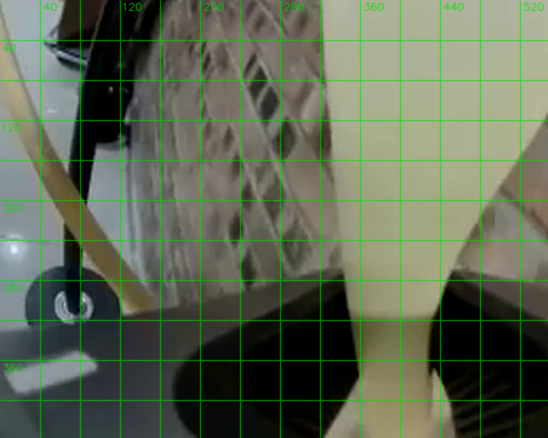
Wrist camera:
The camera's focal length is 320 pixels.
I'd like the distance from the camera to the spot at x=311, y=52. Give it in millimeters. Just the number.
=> 368
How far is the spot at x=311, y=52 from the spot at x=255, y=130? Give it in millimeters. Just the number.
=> 153
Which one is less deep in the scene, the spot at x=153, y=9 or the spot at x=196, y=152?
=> spot at x=196, y=152
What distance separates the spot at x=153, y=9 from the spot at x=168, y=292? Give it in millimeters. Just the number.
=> 1653
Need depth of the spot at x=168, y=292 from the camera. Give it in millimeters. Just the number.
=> 866
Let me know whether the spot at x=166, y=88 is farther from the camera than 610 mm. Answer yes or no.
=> Yes
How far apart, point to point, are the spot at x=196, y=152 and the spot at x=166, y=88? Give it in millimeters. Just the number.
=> 477
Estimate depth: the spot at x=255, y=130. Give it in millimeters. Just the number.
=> 483
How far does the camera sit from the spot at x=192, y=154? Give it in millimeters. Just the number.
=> 736
